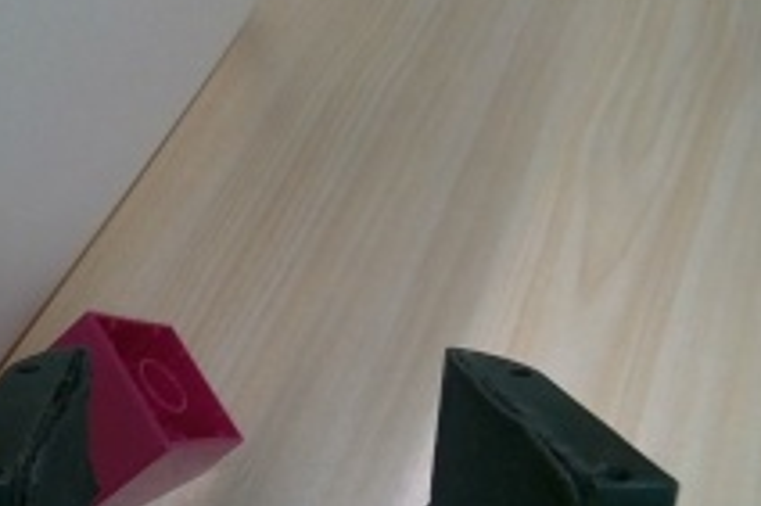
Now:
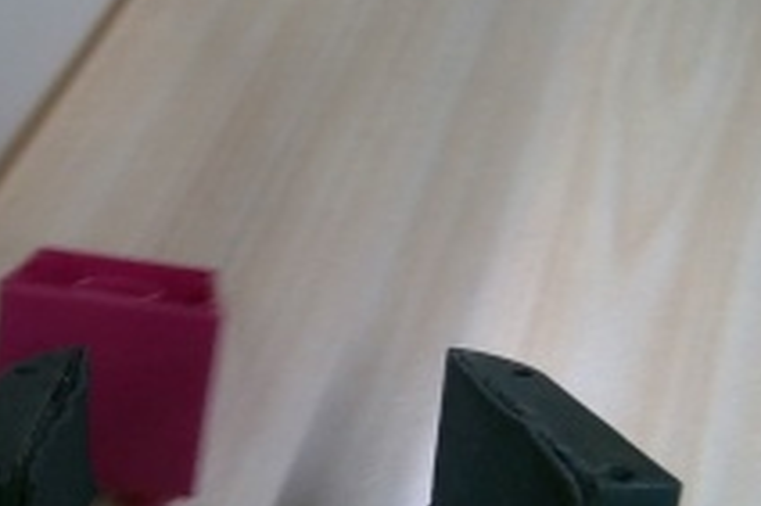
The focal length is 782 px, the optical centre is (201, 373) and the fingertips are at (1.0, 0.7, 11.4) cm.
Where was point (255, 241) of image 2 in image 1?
[304, 268]
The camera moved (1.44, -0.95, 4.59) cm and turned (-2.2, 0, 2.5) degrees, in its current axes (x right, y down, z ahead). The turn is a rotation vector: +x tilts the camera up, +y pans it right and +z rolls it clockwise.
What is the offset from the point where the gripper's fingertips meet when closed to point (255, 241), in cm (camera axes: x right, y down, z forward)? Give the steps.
Same point in image 1: (304, 268)
Lens distortion: small
With the camera's turn undone = (304, 268) rotated by (2.2, 0, -2.5) degrees = (299, 233)
Shift in x = 299 − 255 = 44 px
Pixels from centre = 299 − 201 = 98 px
Depth = (focal length × move right − pixels from centre × move ahead) ÷ shift = (782 × 1.44 − 98 × 4.59) ÷ 44 = (1126.08 − 449.82) ÷ 44 = 676.26 ÷ 44 = 15.4 cm
Right of the camera = (x − centre x) × depth ÷ focal length = (255 − 201) × 15.4 ÷ 782 = 1.1 cm
Down from the camera = (y − centre y) × depth ÷ focal length = (241 − 373) × 15.4 ÷ 782 = -2.6 cm
From the fingertips = (right, down, depth) − fingertips = (1.1, -2.6, 15.4) − (1.0, 0.7, 11.4) = (0.1, -3.3, 4.0) cm
If I closed now, would that point be between the fingertips? no
